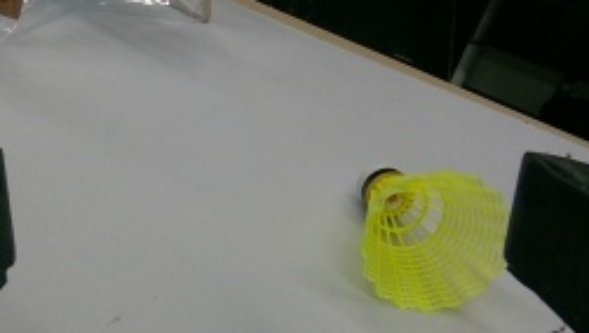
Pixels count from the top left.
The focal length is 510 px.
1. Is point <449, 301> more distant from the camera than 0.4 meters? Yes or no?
no
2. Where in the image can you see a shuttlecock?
<428, 238>
